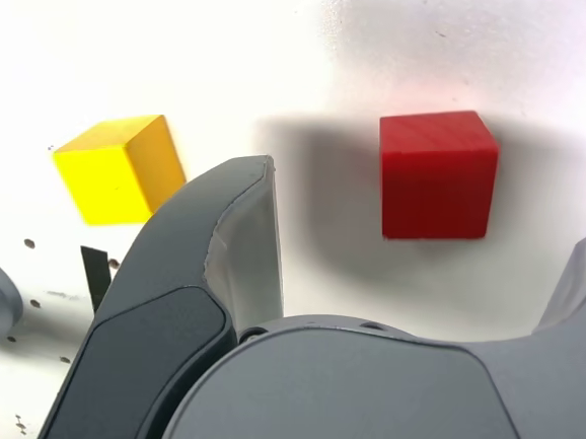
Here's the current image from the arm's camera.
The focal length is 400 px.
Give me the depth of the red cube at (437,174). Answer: 0.144m
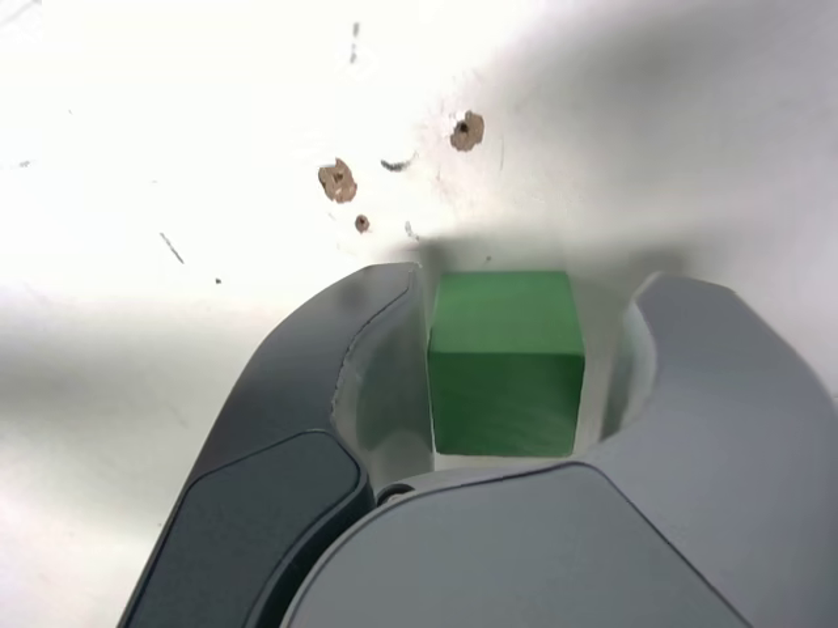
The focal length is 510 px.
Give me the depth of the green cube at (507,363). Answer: 0.119m
